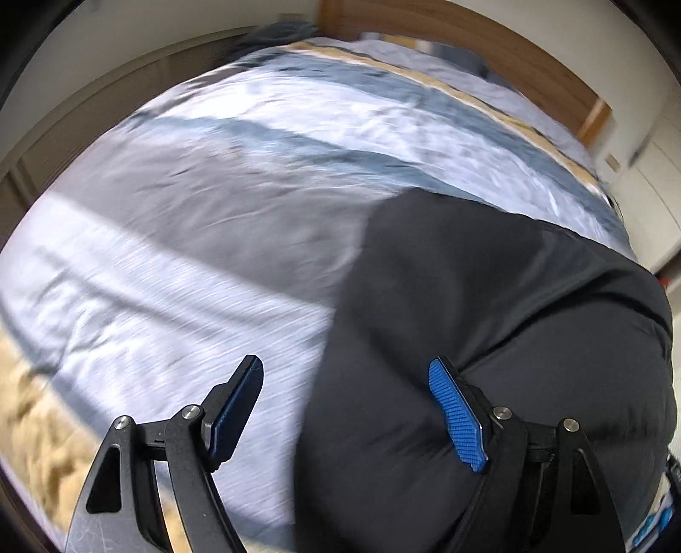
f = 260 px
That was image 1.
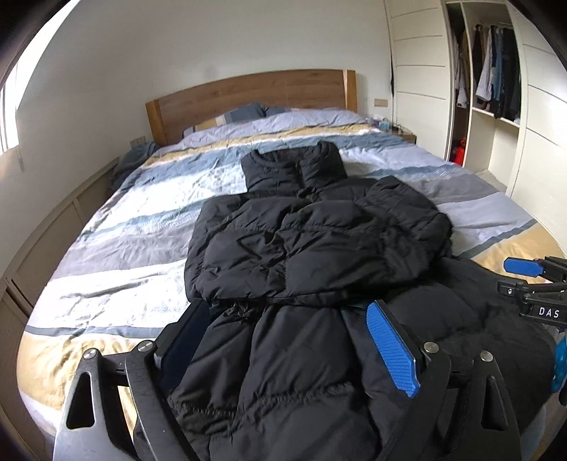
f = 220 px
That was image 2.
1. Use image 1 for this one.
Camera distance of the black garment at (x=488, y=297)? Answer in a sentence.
The depth of the black garment at (x=488, y=297) is 0.176 m.
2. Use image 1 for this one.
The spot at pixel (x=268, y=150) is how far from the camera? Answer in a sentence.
The distance between the camera and the spot at pixel (x=268, y=150) comes out to 0.297 m.
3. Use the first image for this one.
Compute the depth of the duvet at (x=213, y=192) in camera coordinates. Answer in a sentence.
The estimated depth of the duvet at (x=213, y=192) from the camera is 0.243 m.
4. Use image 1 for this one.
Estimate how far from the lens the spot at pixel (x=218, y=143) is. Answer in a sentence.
Relative to the camera, the spot at pixel (x=218, y=143) sits at a depth of 0.290 m.
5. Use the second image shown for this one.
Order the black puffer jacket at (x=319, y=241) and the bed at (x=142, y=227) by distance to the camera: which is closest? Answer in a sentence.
Of the black puffer jacket at (x=319, y=241) and the bed at (x=142, y=227), nearest the camera position is the black puffer jacket.
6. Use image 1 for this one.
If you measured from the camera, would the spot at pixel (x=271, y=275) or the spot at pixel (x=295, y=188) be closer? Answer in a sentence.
The nearer to the camera, of the spot at pixel (x=271, y=275) and the spot at pixel (x=295, y=188), is the spot at pixel (x=271, y=275).
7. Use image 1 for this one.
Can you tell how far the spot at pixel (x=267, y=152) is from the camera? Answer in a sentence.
Seen from the camera, the spot at pixel (x=267, y=152) lies at a depth of 0.295 m.
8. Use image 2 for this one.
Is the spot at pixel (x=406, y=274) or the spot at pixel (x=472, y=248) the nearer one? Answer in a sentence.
Comparing the spot at pixel (x=406, y=274) and the spot at pixel (x=472, y=248), the smaller distance from the camera belongs to the spot at pixel (x=406, y=274).
